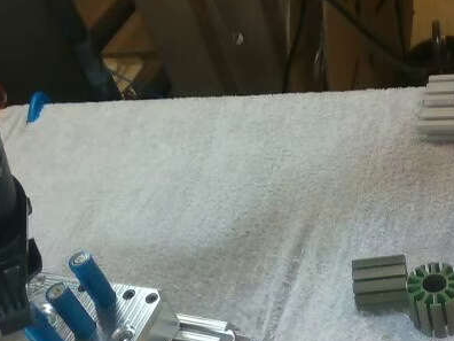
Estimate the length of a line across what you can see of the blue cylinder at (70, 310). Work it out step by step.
Physical size: about 4.9 cm
Opposite edges: (51, 286), (90, 334)
Size in the image = sqrt((90 - 51)^2 + (334 - 286)^2) = 62 px
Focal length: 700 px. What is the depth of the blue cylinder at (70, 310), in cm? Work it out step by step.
Distance = focal length * physical size / size in the image = 700 * 4.9 / 62 = 55.3 cm
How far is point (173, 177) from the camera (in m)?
0.741
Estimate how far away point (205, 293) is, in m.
0.613
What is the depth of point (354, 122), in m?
0.717
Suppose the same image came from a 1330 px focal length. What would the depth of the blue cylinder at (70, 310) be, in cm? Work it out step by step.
Distance = focal length * physical size / size in the image = 1330 * 4.9 / 62 = 105.1 cm
